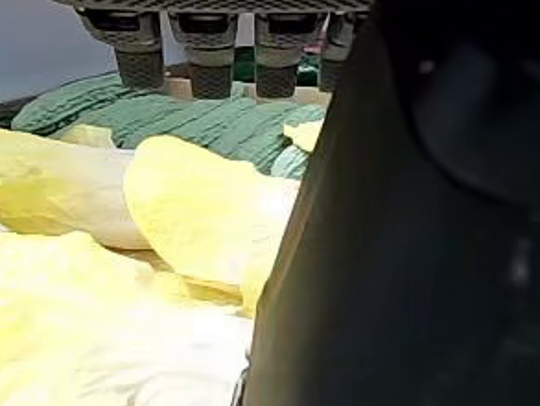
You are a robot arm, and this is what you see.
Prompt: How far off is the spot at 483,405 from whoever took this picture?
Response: 6.3 centimetres

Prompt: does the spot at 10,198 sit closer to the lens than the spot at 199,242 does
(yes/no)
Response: no

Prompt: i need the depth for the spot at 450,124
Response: 5.0 centimetres

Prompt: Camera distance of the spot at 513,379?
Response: 6.1 centimetres

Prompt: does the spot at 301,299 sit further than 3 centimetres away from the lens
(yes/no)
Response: yes

